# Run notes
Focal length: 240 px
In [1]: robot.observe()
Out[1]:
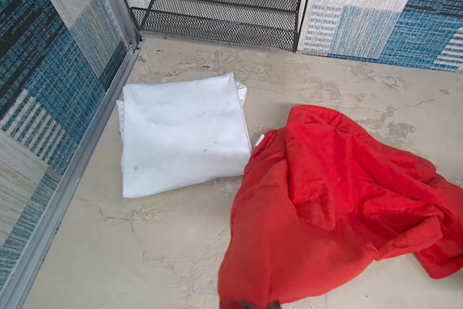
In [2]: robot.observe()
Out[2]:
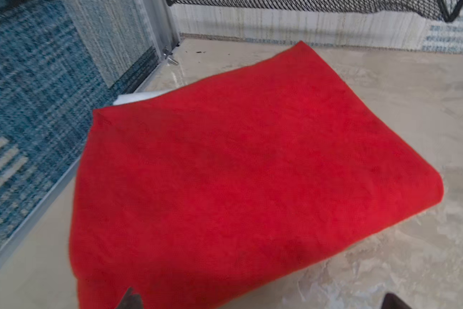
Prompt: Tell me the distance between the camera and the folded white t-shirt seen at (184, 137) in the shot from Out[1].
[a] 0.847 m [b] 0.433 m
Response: [b]

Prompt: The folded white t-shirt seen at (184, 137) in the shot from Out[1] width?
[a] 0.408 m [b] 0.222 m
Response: [b]

